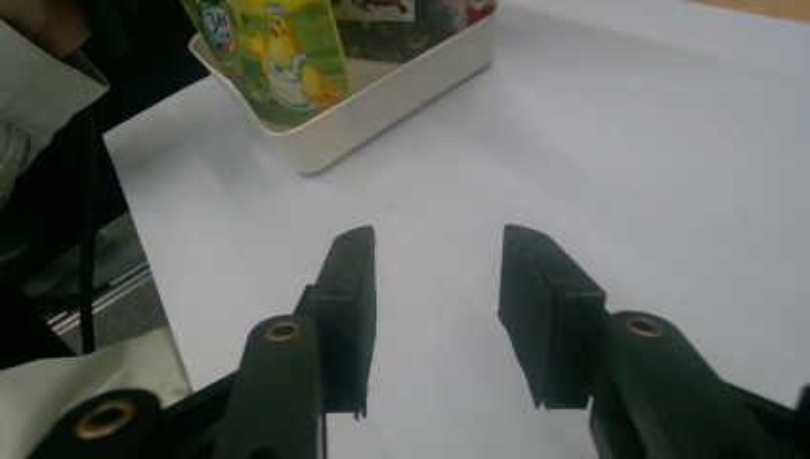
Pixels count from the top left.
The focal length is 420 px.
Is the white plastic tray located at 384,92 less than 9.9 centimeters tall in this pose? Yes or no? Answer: Yes
